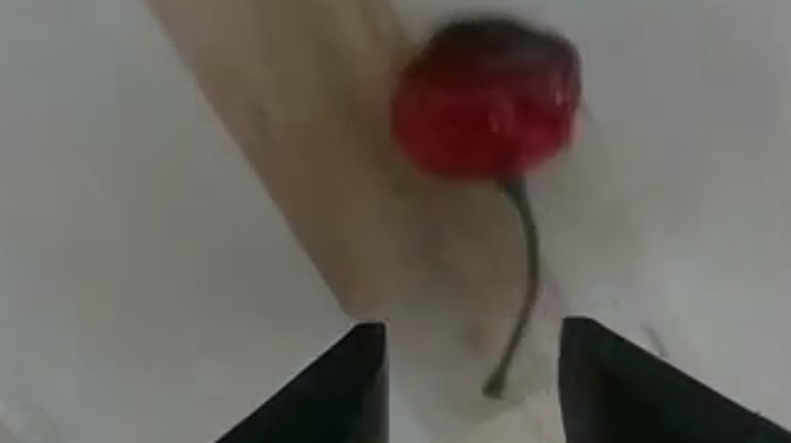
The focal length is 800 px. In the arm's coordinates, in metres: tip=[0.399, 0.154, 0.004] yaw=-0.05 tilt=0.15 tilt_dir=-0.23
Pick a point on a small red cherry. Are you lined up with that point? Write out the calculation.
Small red cherry: pixel (486, 101)
Going straight down, the gripper lands at: (456, 325)
Error right in the picture ≈ 0.000 m
Error up in the picture ≈ 0.037 m
Picture right, in the arm's axes = (cos(yaw), sin(yaw)) = (cos(-0.05), sin(-0.05)) = (0.999, -0.050)
Picture up, in the arm's axes = (-sin(yaw), cos(yaw)) = (0.050, 0.999)
Move = error right · picture right + error up · picture up = 0.000 · (0.999, -0.050) + 0.037 · (0.050, 0.999) = (0.002, 0.037) m
Goal = tip + move = (0.399, 0.154) + (0.002, 0.037) = (0.401, 0.191) m
Distance to move = √(0.002² + 0.037²) = 0.037 m
Lined up (within 0.02 m)? 0.037 ≥ 0.02, so no
